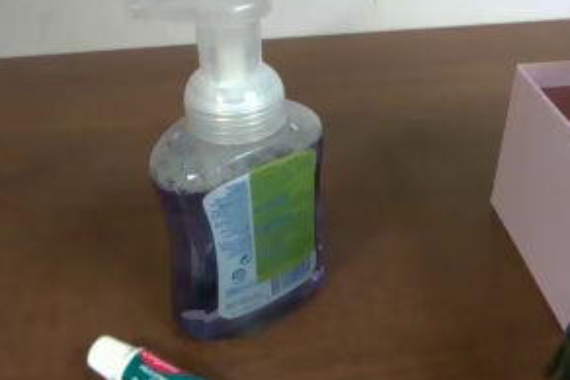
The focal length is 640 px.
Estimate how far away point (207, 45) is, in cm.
24.7
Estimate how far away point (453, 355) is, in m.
0.293
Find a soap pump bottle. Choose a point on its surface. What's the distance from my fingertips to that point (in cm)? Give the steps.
Where the fingertips would meet: pixel (249, 365), depth: about 9.5 cm
Soap pump bottle: pixel (239, 152), depth: about 25.5 cm
Forward = object depth - fingertip depth = 25.5 - 9.5 = 16.0 cm
Right of the fingertips: about -0.6 cm
Down from the fingertips: about -2.9 cm
Straight-line distance = sqrt(forward^2 + right^2 + down^2) = sqrt(16.0^2 + (-0.6)^2 + (-2.9)^2) = 16.3 cm
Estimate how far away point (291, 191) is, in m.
0.275
